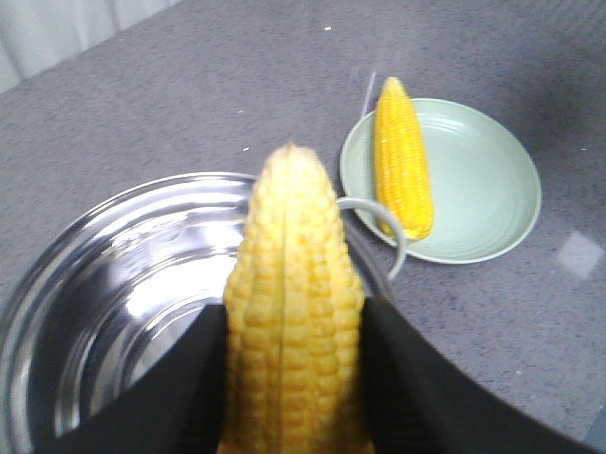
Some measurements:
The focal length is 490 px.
[INFO] farther-by the spot at (85,141) vs the spot at (322,434) (millimetres): 399
[INFO] which nearer the spot at (448,172) or the spot at (166,356): spot at (166,356)
[INFO] closer one (the spot at (296,192), the spot at (596,316)): spot at (296,192)
[INFO] spatial distance the spot at (596,316) to the spot at (322,434) (millimetres): 441
[INFO] depth of the spot at (333,271) (millimetres): 113
